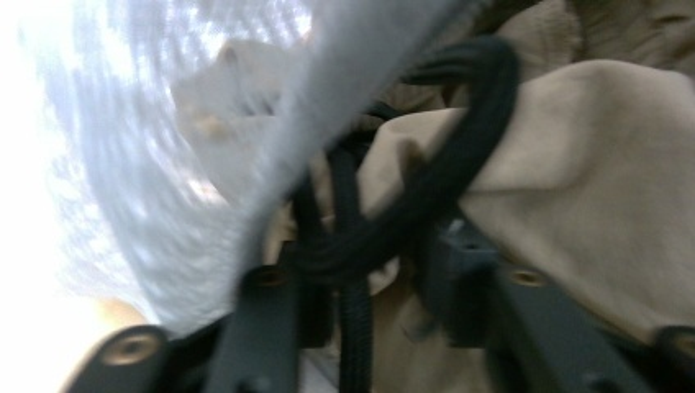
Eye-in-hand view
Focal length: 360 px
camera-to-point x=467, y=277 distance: 2.9 inches.
